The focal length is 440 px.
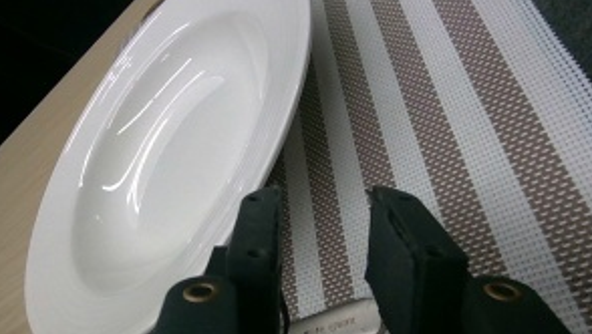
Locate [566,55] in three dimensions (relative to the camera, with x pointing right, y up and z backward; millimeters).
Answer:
(78, 32, -129)

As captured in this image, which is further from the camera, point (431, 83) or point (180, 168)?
point (180, 168)

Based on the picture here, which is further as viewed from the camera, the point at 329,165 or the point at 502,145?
the point at 329,165

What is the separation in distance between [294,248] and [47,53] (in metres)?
1.785

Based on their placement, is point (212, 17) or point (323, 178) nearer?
point (323, 178)

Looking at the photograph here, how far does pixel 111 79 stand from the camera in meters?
0.291

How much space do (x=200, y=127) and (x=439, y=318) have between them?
19.3 centimetres

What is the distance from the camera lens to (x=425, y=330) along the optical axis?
72 millimetres

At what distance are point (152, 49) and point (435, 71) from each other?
0.627 feet

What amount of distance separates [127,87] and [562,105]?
245mm

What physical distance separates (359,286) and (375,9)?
123 mm

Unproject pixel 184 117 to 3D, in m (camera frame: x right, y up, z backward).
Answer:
(-0.066, 0.029, -0.261)

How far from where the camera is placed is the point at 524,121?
0.421 ft

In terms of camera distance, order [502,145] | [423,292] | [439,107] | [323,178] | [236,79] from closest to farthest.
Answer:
[423,292] → [502,145] → [439,107] → [323,178] → [236,79]

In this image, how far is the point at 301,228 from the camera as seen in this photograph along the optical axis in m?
0.166

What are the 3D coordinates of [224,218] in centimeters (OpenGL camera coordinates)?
(-2.3, -1.7, -14.3)

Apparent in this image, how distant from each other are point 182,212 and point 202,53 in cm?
10.0

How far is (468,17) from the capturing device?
15.9cm

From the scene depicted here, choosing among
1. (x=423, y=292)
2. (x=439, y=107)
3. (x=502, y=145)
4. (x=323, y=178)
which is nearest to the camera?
(x=423, y=292)

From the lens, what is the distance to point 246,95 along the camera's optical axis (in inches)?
8.81

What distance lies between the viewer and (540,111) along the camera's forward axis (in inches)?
4.98

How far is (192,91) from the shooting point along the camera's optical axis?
264mm

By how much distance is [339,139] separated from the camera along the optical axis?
0.174 metres
